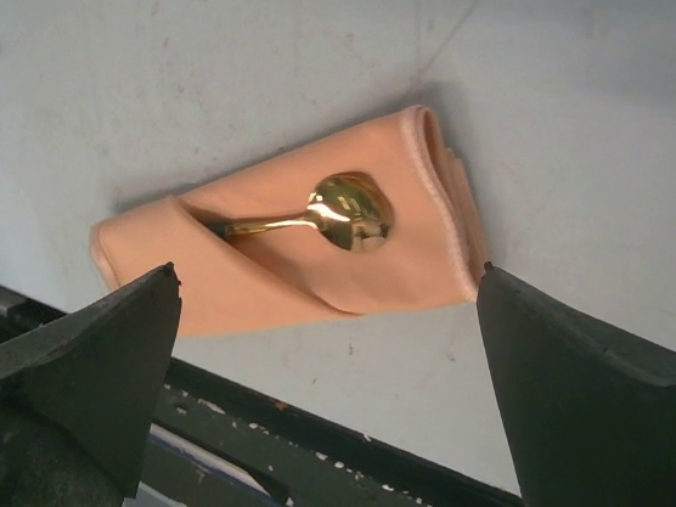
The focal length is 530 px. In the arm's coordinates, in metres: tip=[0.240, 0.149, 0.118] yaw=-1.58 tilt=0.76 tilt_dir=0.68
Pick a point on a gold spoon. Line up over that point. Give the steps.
Gold spoon: pixel (348, 214)
Spot straight below the gripper: (433, 197)
Offset right in the picture ≈ -0.044 m
Offset up in the picture ≈ -0.017 m
Picture right, in the arm's axes = (cos(yaw), sin(yaw)) = (cos(-1.58), sin(-1.58)) = (-0.009, -1.000)
Picture up, in the arm's axes = (-sin(yaw), cos(yaw)) = (1.000, -0.009)
Move = offset right × picture right + offset up × picture up = -0.044 × (-0.009, -1.000) + (-0.017) × (1.000, -0.009) = (-0.017, 0.044) m
Goal = tip + move = (0.240, 0.149) + (-0.017, 0.044) = (0.223, 0.193) m
Length of the move = √((-0.017)² + 0.044²) = 0.047 m
Lined up before moving (within 0.02 m)? 0.047 ≥ 0.02, so no
